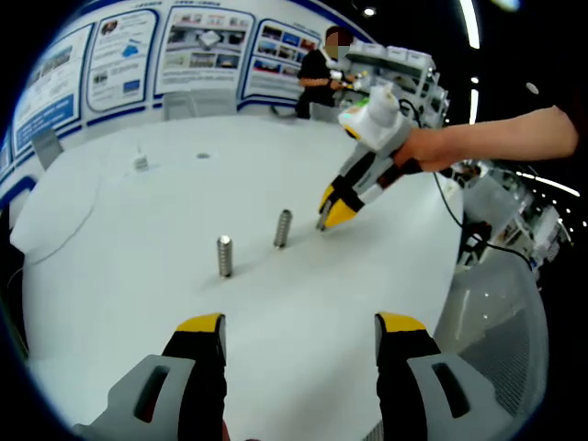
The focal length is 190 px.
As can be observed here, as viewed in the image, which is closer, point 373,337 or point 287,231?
point 373,337

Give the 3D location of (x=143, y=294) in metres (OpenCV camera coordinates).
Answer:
(-0.170, 0.077, 0.156)

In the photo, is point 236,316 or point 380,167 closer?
point 236,316

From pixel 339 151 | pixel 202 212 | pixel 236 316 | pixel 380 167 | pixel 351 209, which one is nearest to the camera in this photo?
pixel 236 316

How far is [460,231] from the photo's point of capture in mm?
478

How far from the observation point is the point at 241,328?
0.549 ft

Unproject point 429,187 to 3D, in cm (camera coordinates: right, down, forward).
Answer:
(61.7, -17.2, 74.9)

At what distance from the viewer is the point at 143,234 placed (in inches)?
8.48

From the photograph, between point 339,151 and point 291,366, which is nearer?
point 291,366

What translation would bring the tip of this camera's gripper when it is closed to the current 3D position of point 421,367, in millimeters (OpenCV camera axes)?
(44, -4, -67)

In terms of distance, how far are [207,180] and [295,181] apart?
19.2 centimetres

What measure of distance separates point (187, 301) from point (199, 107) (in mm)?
1022

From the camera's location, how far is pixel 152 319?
5.56 inches

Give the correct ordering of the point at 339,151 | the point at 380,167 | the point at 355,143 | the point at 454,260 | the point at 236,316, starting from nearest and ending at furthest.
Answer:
1. the point at 236,316
2. the point at 380,167
3. the point at 454,260
4. the point at 339,151
5. the point at 355,143

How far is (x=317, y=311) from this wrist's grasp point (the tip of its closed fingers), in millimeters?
96

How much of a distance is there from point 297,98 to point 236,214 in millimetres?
2617

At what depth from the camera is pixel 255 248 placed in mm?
254

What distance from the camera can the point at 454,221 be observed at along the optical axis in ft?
1.720

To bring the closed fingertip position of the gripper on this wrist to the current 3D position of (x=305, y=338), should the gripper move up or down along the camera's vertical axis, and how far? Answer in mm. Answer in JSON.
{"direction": "down", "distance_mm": 57}

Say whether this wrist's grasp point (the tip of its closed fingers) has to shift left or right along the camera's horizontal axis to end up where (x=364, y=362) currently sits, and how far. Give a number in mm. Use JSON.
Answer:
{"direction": "right", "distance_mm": 67}

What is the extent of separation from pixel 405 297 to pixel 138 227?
41.0cm

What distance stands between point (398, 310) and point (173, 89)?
2248 mm

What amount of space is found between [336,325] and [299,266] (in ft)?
0.294

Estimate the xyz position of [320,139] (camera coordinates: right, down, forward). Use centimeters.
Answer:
(10.6, -39.6, 83.8)

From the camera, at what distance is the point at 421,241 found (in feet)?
1.198

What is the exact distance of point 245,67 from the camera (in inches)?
62.21

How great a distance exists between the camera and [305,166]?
0.516 metres
